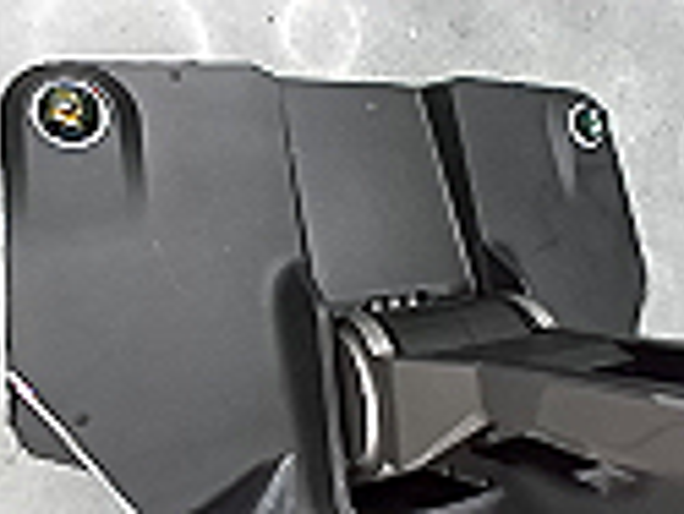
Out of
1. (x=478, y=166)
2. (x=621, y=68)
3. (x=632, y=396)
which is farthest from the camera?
(x=621, y=68)

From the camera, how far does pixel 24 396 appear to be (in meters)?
0.360

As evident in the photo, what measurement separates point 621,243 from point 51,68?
602 millimetres

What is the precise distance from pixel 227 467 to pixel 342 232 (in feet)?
0.768

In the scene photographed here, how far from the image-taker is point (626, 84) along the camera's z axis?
103.7 cm

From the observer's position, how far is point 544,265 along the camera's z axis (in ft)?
1.726

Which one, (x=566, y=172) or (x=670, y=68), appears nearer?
(x=566, y=172)

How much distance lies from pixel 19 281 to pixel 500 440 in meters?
0.355

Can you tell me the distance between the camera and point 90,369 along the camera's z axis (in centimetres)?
37.8

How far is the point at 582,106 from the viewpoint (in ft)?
1.891

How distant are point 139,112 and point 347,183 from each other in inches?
7.96

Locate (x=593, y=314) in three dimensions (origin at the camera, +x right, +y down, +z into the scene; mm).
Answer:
(278, 63, 538)

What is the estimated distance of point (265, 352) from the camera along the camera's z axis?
40.8cm

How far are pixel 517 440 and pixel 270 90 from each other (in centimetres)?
36.1

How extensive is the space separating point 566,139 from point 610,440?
44.7 centimetres

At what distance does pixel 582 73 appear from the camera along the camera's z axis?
99.7 centimetres

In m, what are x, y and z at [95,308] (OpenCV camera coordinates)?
(-0.187, 0.040, 0.386)

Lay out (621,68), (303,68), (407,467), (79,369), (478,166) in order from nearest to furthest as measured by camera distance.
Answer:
(407,467), (79,369), (478,166), (303,68), (621,68)

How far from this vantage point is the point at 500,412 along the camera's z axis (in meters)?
0.273

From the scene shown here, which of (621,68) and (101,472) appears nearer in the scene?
(101,472)

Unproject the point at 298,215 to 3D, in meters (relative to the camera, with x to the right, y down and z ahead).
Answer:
(-0.039, -0.037, 0.453)

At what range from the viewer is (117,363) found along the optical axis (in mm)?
384
